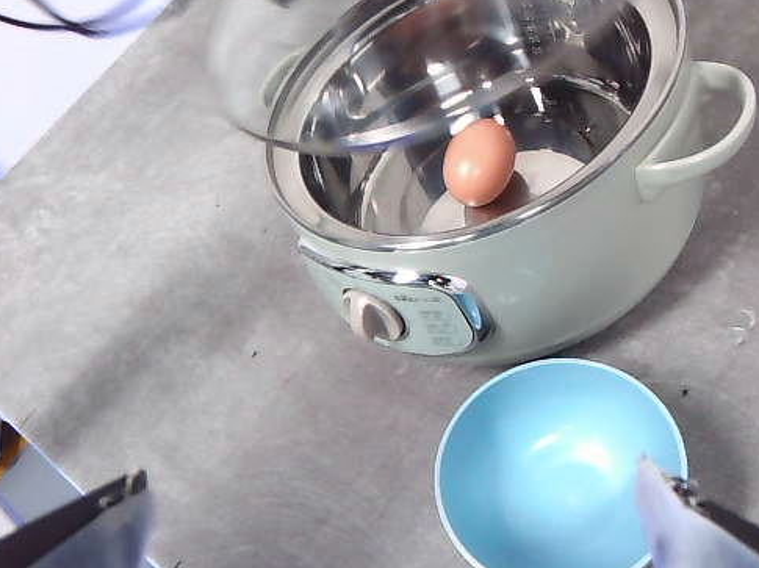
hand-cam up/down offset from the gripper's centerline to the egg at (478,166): 23 mm up
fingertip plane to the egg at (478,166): 321 mm
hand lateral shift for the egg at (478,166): 46 mm to the right
